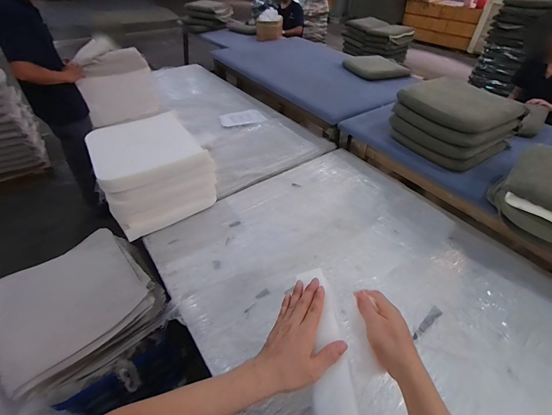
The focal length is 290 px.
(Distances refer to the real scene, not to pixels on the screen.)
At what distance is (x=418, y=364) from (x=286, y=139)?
152.4 centimetres

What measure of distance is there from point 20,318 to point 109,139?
791 mm

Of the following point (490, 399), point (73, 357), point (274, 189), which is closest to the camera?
point (490, 399)

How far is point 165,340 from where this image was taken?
4.036 feet

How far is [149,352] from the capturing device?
1167mm

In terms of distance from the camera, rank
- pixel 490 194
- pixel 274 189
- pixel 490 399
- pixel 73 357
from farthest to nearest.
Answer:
pixel 274 189 → pixel 490 194 → pixel 73 357 → pixel 490 399

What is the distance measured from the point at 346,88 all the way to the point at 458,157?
1.19 meters

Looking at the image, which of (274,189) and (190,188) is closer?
(190,188)

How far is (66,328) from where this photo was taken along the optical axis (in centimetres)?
100.5

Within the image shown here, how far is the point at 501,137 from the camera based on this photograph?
1333 mm

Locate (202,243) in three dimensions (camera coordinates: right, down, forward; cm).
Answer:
(-30.3, 14.9, 117.9)

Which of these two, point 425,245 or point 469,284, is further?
point 425,245

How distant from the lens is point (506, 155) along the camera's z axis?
139.0 centimetres

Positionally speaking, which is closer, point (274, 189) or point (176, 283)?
point (176, 283)

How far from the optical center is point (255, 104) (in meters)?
2.22

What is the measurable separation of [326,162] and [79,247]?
1284 mm

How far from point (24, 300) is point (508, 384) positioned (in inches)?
64.35

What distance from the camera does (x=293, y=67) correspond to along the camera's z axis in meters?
2.46

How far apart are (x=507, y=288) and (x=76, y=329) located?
5.024 ft

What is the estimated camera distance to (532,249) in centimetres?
108.6

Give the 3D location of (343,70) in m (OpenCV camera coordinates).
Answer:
(0.535, -1.084, 2.272)

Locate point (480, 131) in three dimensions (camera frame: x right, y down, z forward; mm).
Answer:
(889, -328, 1243)

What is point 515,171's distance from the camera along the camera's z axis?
0.99 meters
